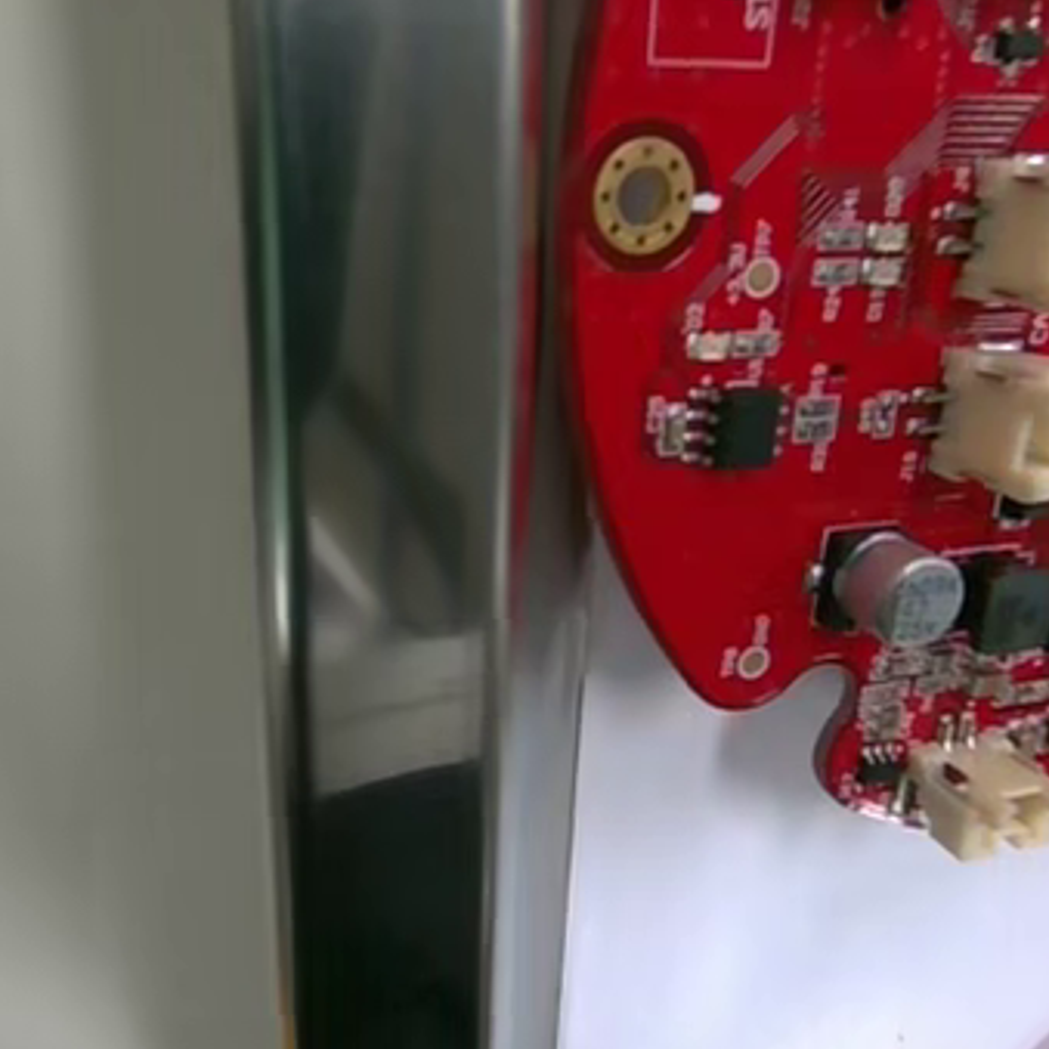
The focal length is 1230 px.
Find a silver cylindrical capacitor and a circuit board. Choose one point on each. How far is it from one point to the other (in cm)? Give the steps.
Silver cylindrical capacitor: at (892, 589), depth: about 10.5 cm
Circuit board: at (874, 208), depth: about 9.6 cm
Gap in the image plane: about 3.0 cm
Depth gap = 10.5 - 9.6 = 0.9 cm
Straight-line distance = sqrt(gap in the image plane^2 + depth gap^2) = sqrt(3.0^2 + 0.9^2) = 3.1 cm
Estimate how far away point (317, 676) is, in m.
0.063
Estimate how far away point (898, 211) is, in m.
0.096
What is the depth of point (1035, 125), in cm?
9.6
